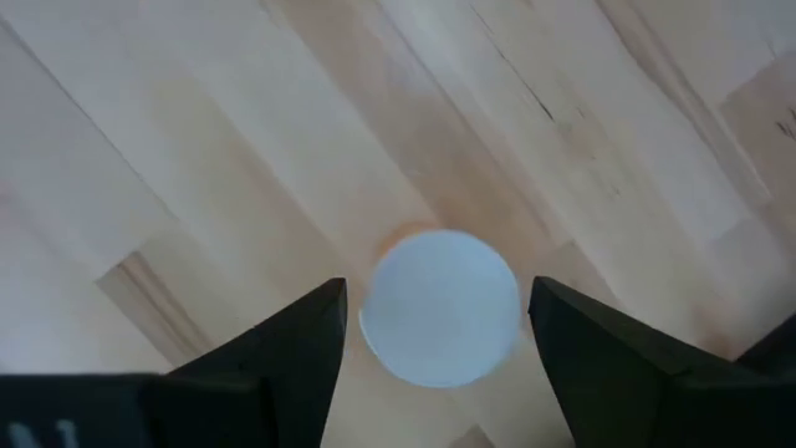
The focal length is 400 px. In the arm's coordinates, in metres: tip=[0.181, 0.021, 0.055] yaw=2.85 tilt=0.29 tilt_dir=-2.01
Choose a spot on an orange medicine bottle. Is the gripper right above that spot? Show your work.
Orange medicine bottle: at (438, 309)
Where the gripper would land: (442, 294)
Gap right in the picture ~ -0.001 m
Gap up in the picture ~ -0.003 m
Picture right, in the arm's axes = (cos(yaw), sin(yaw)) = (cos(2.85), sin(2.85)) = (-0.958, 0.287)
Picture up, in the arm's axes = (-sin(yaw), cos(yaw)) = (-0.287, -0.958)
Move = gap right * picture right + gap up * picture up = -0.001 * (-0.958, 0.287) + (-0.003) * (-0.287, -0.958) = (0.002, 0.003) m
Target = tip + move = (0.181, 0.021) + (0.002, 0.003) = (0.183, 0.024) m
Length of the move = sqrt(0.002**2 + 0.003**2) = 0.004 m
Lined up (within 0.02 m)? 0.004 < 0.02, so yes
